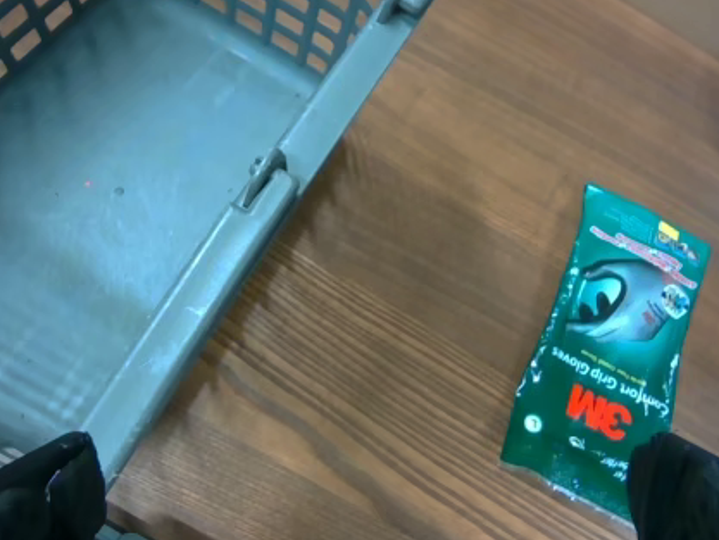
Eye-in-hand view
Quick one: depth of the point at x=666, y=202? Around 57.4 cm.
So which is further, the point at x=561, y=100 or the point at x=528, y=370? The point at x=561, y=100 is the farther one.
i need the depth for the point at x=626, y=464 It's about 44.6 cm away.
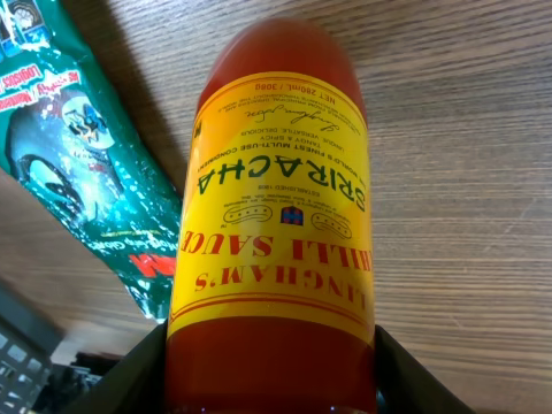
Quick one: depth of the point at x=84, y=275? Around 38.7 cm.
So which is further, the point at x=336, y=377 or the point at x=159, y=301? The point at x=159, y=301 is the farther one.
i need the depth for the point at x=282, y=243 It's about 8.1 cm away.
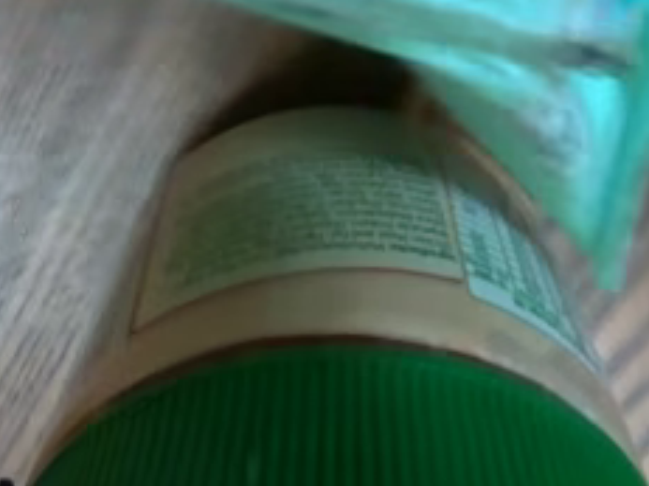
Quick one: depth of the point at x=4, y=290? Around 15.1 cm.
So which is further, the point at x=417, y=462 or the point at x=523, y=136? The point at x=523, y=136 is the farther one.
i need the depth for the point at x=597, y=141 It's about 8.5 cm away.
